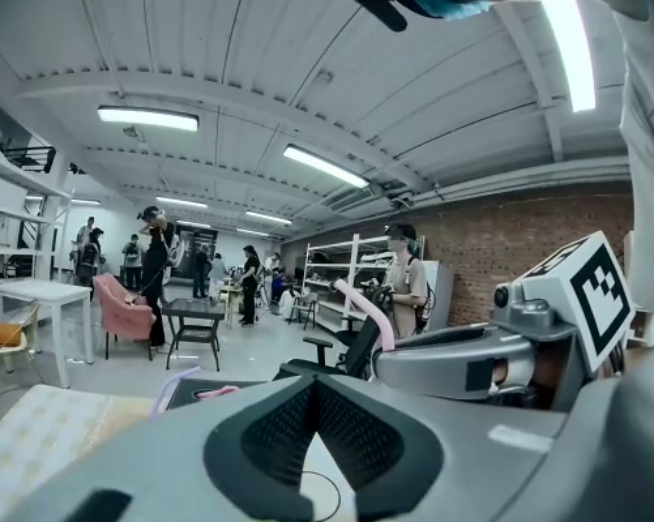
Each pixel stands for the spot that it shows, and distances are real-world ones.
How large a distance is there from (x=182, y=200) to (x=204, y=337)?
3.90 metres

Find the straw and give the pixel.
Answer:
(381, 321)

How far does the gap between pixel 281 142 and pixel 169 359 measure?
3.06m

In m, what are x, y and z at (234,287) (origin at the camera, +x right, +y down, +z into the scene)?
(-1.878, 0.523, 3.727)

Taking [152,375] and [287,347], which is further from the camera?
[287,347]

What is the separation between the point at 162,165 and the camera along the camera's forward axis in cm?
280.2

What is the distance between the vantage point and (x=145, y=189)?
12.701 feet

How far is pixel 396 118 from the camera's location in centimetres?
190.4

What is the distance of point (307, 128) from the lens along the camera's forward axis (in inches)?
78.17

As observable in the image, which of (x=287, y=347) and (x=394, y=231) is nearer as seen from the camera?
(x=394, y=231)

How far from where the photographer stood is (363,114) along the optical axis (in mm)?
1933

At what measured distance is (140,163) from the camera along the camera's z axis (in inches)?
103.47

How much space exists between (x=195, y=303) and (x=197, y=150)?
2.56 m

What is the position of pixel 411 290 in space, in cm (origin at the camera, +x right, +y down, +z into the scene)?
(67.6, 22.4, 151.0)

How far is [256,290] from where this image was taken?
3.64 m

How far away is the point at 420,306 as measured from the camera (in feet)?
4.88

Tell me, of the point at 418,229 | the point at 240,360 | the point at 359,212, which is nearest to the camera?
the point at 240,360

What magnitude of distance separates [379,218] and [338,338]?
268.1 centimetres
